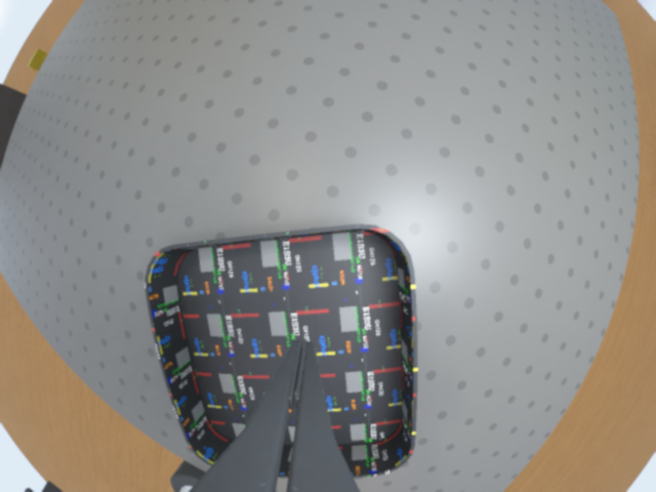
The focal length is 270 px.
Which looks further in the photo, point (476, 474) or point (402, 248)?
point (476, 474)

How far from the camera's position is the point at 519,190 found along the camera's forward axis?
9.15 inches

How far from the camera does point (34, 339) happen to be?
1.041 metres

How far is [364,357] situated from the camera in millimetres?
241

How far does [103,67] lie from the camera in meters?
0.260

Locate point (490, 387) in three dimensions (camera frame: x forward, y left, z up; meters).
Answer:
(0.237, -0.179, -0.157)

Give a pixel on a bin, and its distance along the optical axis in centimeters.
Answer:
[276, 302], 24.5 centimeters

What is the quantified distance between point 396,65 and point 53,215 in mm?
513

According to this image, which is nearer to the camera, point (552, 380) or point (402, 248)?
point (402, 248)

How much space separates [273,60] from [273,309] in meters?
0.258

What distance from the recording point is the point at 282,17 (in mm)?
243

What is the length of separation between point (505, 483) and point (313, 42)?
642 mm

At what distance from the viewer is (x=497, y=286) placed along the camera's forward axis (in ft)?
0.773

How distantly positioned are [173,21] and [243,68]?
7.04 inches

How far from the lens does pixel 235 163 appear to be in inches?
9.78

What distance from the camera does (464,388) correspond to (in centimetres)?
23.9

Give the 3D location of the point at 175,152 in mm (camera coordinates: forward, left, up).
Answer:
(252, 164, 101)
